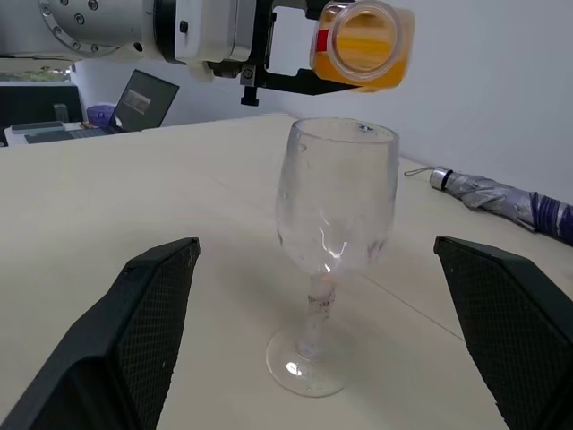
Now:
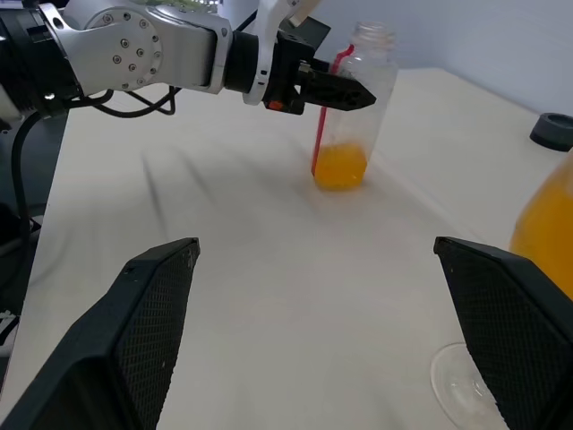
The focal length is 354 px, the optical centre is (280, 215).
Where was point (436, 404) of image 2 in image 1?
[264, 386]
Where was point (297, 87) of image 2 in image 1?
moved
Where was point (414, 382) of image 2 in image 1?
[245, 373]
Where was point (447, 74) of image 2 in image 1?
[283, 117]
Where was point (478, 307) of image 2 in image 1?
on the gripper
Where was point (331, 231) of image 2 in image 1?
hidden
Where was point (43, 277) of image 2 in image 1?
out of view
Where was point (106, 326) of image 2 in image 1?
on the gripper
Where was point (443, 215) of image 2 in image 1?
[275, 230]
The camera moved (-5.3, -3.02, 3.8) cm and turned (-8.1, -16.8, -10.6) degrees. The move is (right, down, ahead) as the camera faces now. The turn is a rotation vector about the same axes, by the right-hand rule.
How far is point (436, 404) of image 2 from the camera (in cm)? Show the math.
Same point in image 1: (264, 386)
Lens distortion: small
Corrected for the turn = (264, 386) rotated by (8.1, 16.8, 10.6) degrees = (341, 334)
Shift in x = 341 − 436 = -95 px
Pixels from centre = 341 − 280 = 61 px
Depth = (focal length × move right − pixels from centre × move ahead) / shift = (354 × (-5.3) − 61 × 3.8) / (-95) = (-1876.2 − 231.8) / (-95) = -2108 / (-95) = 22.2 cm
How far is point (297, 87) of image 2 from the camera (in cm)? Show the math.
Same point in image 1: it moved, so can't triangulate
Depth by eye ≈ 30.5 cm
